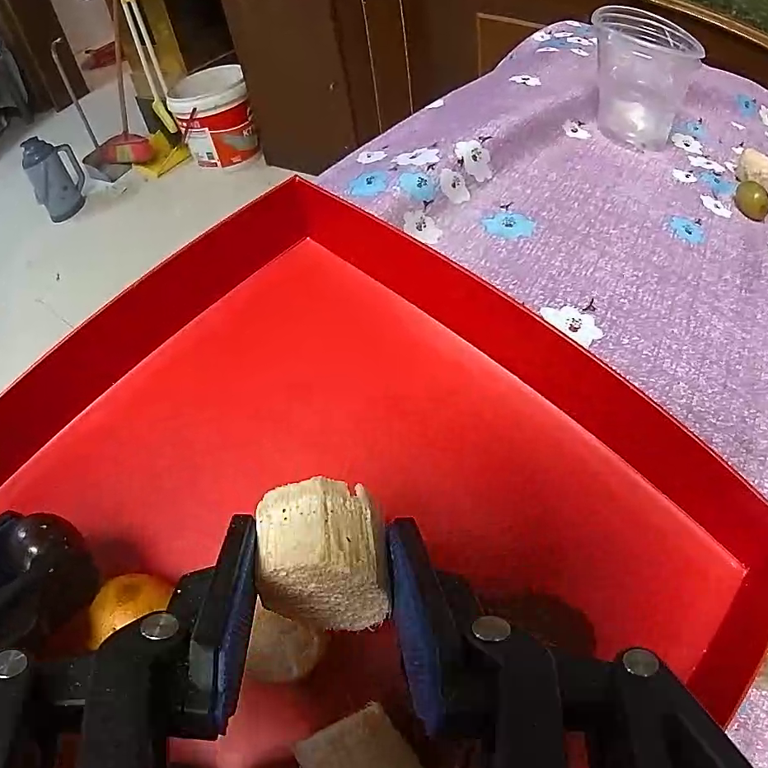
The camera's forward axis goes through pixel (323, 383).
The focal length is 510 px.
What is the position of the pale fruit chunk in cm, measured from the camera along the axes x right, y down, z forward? (0.1, 3.2, 10.2)
